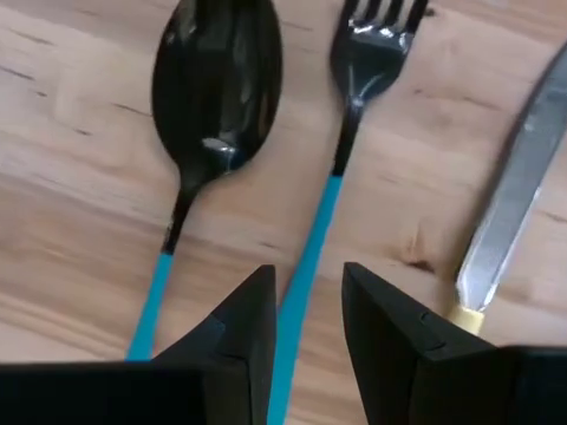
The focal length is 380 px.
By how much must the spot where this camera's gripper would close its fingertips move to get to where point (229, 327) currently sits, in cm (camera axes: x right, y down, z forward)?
(-1.7, 0.1, -4.2)

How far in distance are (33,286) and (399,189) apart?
144mm

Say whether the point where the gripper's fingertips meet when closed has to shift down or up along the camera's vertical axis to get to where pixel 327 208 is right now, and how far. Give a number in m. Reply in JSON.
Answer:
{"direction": "up", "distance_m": 0.021}

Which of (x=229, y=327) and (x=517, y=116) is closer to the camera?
(x=229, y=327)

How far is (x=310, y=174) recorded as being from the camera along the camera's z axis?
0.454 ft

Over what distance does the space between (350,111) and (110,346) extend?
12.8 centimetres

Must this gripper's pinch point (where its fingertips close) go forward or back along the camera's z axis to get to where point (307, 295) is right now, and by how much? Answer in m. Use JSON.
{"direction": "forward", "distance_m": 0.036}

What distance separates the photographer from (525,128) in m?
0.135

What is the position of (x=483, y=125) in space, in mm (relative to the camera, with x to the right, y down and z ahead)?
(70, -30, 136)

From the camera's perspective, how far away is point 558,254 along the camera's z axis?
5.69 inches

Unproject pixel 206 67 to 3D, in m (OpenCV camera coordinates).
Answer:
(-0.023, -0.043, 0.113)

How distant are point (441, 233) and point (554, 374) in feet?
0.368

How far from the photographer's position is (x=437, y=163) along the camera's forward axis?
13.8 centimetres

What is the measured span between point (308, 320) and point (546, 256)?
0.302 feet

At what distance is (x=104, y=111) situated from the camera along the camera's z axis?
133mm

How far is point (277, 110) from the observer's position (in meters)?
0.134

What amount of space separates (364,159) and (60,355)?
0.465 ft

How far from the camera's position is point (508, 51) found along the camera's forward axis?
0.431 feet

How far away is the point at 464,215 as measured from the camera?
0.142 m

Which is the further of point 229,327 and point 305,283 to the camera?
point 305,283

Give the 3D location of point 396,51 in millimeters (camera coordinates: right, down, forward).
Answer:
(37, -53, 127)

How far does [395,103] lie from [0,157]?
0.469 feet

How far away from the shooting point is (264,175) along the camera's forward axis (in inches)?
5.44

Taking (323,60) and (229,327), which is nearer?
(229,327)

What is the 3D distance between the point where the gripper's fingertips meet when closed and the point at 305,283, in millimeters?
36
